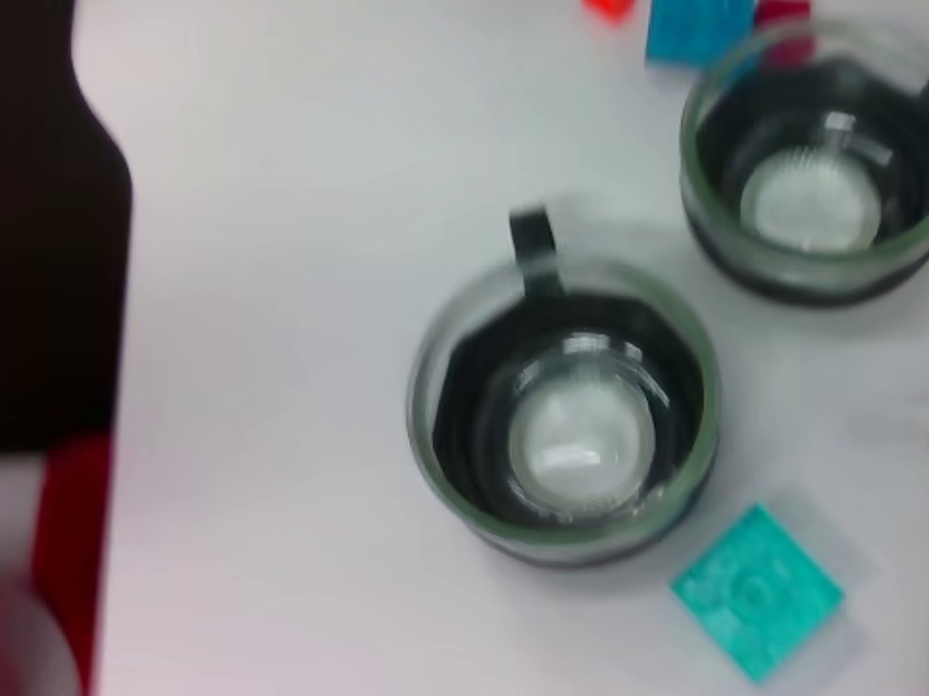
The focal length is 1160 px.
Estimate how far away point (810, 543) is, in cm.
31.6
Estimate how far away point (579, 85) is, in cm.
38.5
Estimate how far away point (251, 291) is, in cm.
36.1
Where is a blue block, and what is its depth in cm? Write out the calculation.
Position in the image: (756, 591)
Edges: (712, 637), (803, 550)
Apparent span = √((803 − 712)² + (637 − 550)²) = 126 px
True span ≈ 3.3 cm
Distance from the camera = focal length × true span ÷ apparent span = 1160 × 3.3 ÷ 126 = 30.4 cm
